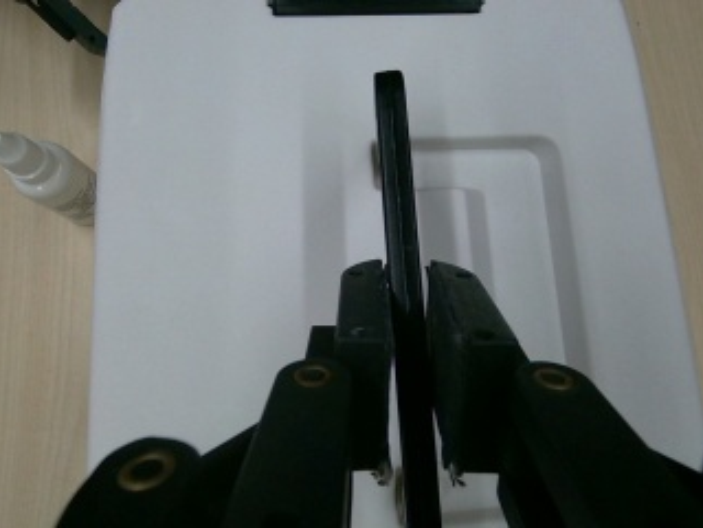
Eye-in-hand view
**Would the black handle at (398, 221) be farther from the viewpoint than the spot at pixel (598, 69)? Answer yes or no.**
No.

